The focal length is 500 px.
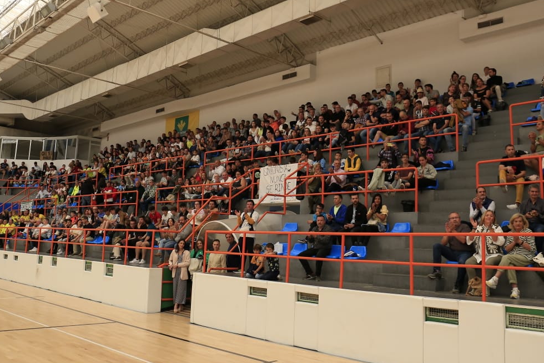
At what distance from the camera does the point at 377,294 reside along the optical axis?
6.60 meters

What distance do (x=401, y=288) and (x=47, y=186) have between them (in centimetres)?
2266

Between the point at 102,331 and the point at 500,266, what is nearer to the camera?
the point at 500,266

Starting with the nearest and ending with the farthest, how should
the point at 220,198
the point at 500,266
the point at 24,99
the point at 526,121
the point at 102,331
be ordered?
1. the point at 500,266
2. the point at 102,331
3. the point at 526,121
4. the point at 220,198
5. the point at 24,99

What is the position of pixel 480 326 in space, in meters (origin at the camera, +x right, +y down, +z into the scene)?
(2.33, 1.61, 5.62)

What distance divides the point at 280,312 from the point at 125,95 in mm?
21011

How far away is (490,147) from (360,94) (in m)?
6.46

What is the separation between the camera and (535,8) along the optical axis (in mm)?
12441

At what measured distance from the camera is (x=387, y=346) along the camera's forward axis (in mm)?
6385

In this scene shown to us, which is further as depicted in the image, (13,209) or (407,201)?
(13,209)

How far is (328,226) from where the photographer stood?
30.8 feet

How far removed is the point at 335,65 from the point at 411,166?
7.86 meters

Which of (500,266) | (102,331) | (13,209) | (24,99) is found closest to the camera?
(500,266)

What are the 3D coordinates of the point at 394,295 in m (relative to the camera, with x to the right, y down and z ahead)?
(1.57, 1.45, 6.42)

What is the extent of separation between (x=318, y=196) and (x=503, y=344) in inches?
244

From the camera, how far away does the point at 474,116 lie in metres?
11.2

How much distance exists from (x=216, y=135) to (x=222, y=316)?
37.8 ft

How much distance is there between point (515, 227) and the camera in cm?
676

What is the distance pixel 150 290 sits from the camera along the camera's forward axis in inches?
415

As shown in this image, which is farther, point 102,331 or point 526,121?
point 526,121

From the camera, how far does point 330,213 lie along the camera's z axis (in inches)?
381

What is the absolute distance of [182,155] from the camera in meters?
18.4

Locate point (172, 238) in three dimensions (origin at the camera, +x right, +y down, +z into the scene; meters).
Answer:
(-2.46, 1.42, 12.48)
